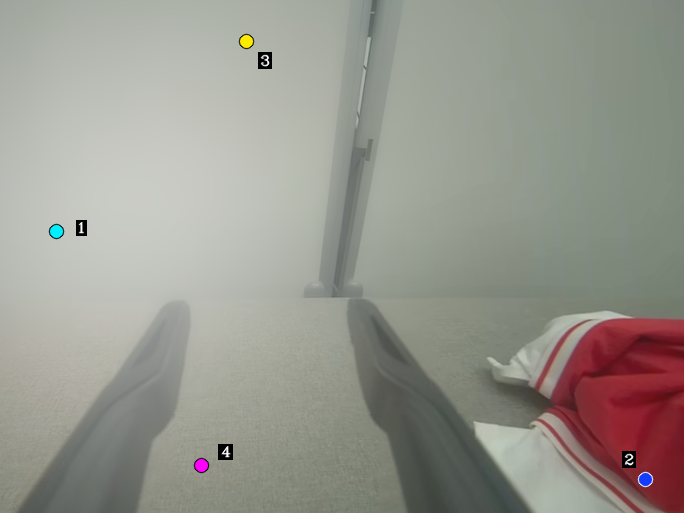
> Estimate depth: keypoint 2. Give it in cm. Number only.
23.2
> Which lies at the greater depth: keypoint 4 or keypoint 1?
keypoint 1
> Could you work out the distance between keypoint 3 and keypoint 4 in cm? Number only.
55.2
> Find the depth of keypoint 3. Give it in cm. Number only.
56.2
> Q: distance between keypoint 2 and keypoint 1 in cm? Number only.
77.2
